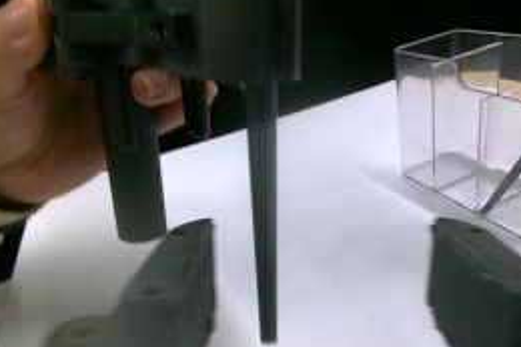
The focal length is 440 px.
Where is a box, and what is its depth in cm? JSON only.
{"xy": [475, 67], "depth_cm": 28.6}
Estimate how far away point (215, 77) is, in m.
0.099
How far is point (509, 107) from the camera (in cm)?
23.2
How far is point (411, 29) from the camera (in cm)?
100.7
